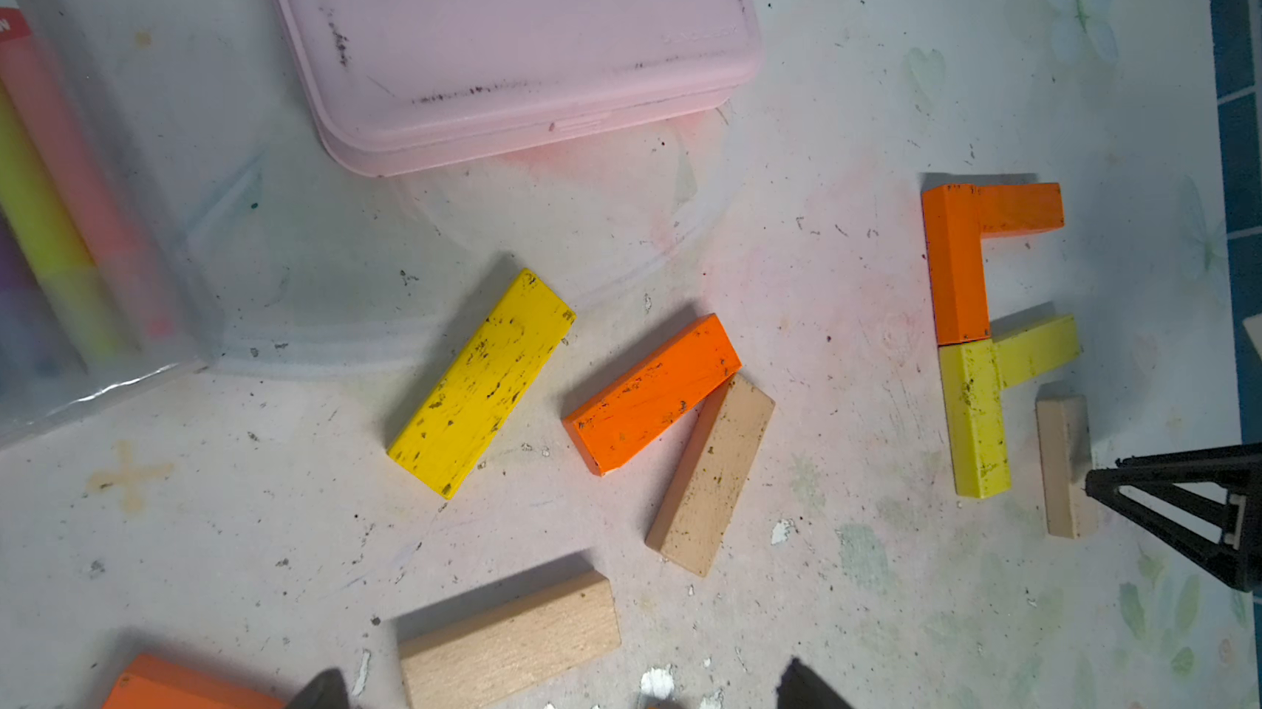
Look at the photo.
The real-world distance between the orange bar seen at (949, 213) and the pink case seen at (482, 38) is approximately 28.4 centimetres.
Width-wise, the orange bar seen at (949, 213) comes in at 3.1 centimetres.
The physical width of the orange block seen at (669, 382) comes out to 3.0 centimetres.
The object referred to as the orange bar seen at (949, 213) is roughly 8.7 centimetres long.
